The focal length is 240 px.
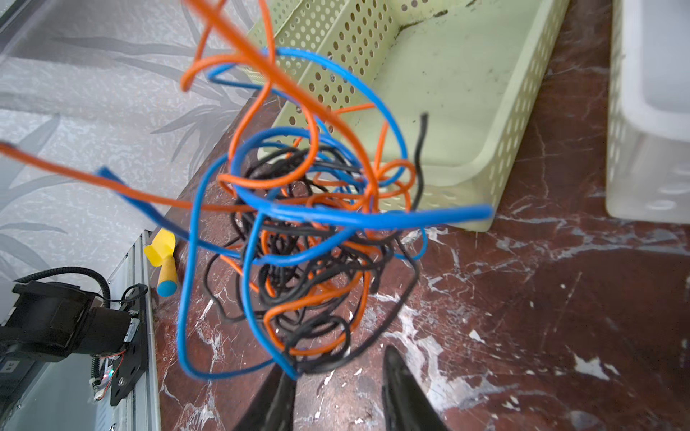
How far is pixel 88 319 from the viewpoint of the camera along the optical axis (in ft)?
1.14

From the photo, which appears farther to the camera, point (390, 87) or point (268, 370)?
point (390, 87)

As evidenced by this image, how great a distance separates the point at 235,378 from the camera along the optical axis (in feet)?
0.81

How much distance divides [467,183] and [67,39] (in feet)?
2.43

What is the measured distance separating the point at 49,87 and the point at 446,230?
29.44 inches

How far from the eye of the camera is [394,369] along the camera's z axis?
0.08 m

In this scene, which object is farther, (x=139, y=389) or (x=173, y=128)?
(x=173, y=128)

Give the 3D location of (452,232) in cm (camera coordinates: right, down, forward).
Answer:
(8.9, 1.1, 18.7)

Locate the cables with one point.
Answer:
(298, 223)

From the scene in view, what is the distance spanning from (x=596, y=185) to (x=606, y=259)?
4.5 cm

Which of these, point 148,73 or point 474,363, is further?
point 148,73

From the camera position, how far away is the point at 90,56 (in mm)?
488

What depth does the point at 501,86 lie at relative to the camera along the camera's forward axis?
0.21m

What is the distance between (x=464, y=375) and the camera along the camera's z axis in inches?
5.76

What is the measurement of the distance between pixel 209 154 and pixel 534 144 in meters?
0.65

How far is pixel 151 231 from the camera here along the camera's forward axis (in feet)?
2.16

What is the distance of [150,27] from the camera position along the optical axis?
52.3cm

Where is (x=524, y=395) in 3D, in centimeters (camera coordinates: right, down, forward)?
(10.0, 8.9, 12.9)
